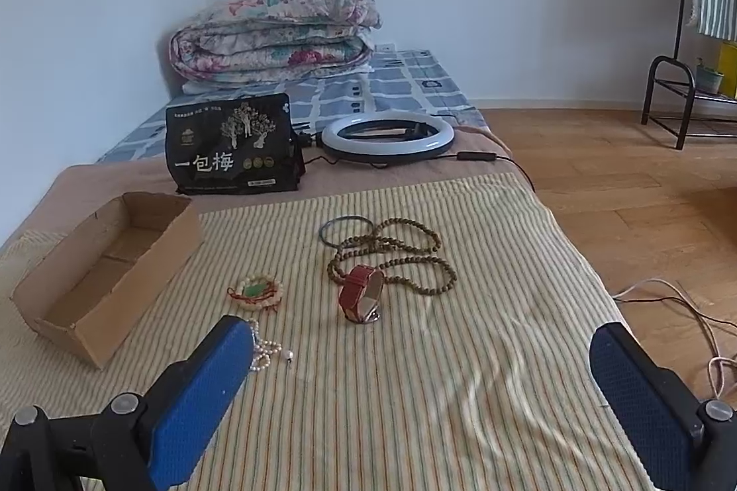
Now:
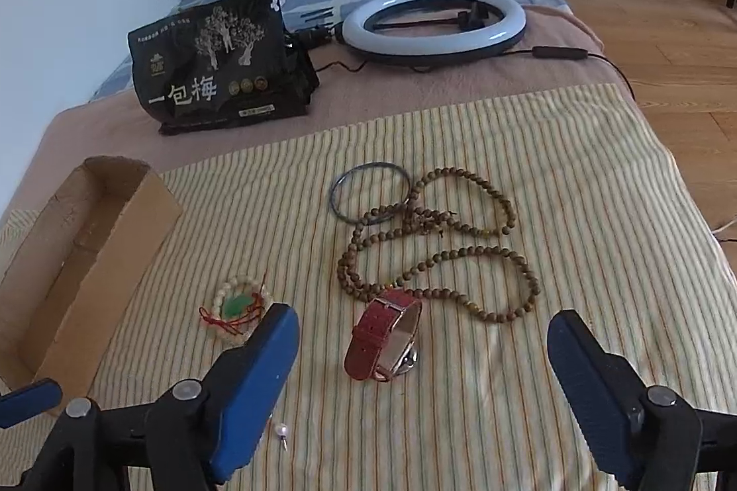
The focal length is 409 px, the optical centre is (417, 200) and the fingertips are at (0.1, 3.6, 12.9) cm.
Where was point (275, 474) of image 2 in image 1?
[282, 385]
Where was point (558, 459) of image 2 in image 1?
[476, 361]
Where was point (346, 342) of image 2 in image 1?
[334, 306]
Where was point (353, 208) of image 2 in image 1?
[336, 239]
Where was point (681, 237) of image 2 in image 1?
[554, 253]
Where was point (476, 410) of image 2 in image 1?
[419, 337]
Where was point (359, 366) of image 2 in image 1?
[344, 314]
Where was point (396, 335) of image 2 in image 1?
[366, 299]
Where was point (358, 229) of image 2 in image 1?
[339, 250]
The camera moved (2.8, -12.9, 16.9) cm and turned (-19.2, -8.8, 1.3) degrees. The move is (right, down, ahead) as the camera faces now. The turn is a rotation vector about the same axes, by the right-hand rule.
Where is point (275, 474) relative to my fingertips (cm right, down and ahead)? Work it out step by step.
Same point in image 1: (282, 385)
Lens distortion: too large to triangulate
Depth ≈ 20.8 cm
Right of the camera ≈ -9.1 cm
Down from the camera ≈ 17.7 cm
From the fingertips = (right, down, depth) - fingertips = (-9.1, 17.7, 20.8) - (0.1, 3.6, 12.9) = (-9.2, 14.1, 7.9) cm
Would the fingertips close on that exact spot? no
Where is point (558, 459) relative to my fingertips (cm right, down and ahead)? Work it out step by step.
Same point in image 1: (476, 361)
Lens distortion: too large to triangulate
Depth ≈ 19.5 cm
Right of the camera ≈ 8.3 cm
Down from the camera ≈ 15.3 cm
From the fingertips = (right, down, depth) - fingertips = (8.3, 15.3, 19.5) - (0.1, 3.6, 12.9) = (8.2, 11.7, 6.6) cm
Would the fingertips close on that exact spot? no
